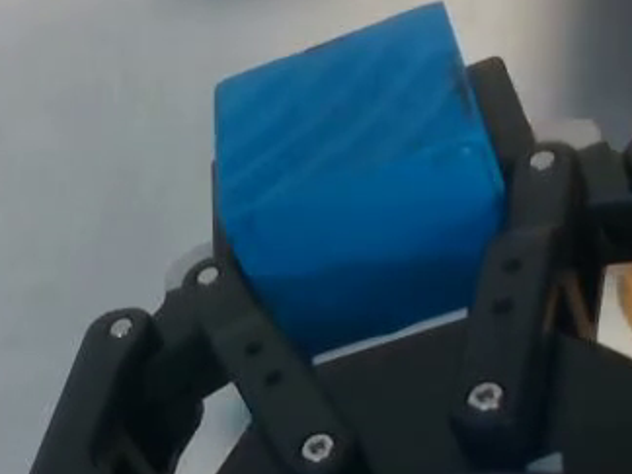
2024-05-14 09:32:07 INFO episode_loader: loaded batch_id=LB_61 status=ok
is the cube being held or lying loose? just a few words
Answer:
held between the fingers
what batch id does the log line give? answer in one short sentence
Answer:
the batch id is LB_61.
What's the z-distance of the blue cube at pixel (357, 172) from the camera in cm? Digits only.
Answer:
17.5
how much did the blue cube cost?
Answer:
i can't tell its price from a photo.
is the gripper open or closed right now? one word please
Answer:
closed
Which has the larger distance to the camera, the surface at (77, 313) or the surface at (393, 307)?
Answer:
surface at (77, 313)
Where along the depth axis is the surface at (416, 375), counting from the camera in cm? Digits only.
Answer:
15.1
